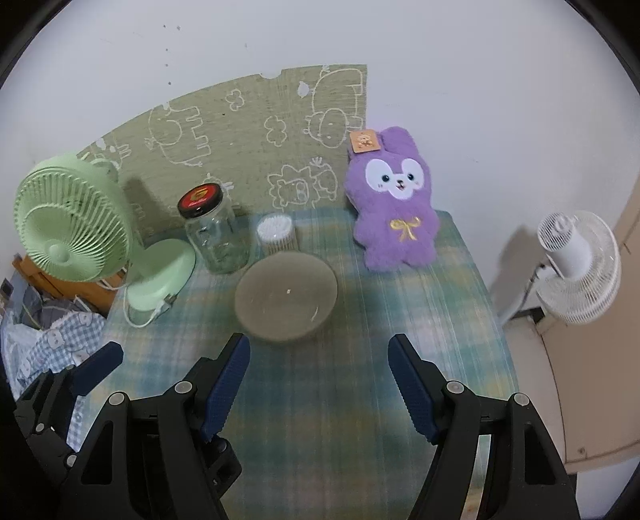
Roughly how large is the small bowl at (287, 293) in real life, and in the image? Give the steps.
True size ≈ 12.4 cm
Edges: (239, 320), (333, 273)
Size in the image = √((333 − 239)² + (320 − 273)²) = 105 px
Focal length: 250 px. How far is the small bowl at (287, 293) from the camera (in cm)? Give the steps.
Distance = focal length × true size ÷ size in the image = 250 × 12.4 ÷ 105 = 29.5 cm
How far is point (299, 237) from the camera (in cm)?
43.7
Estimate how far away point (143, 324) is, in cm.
34.8
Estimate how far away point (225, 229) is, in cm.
33.5
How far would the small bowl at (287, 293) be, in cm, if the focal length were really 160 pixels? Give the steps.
Distance = focal length × true size ÷ size in the image = 160 × 12.4 ÷ 105 = 18.9 cm
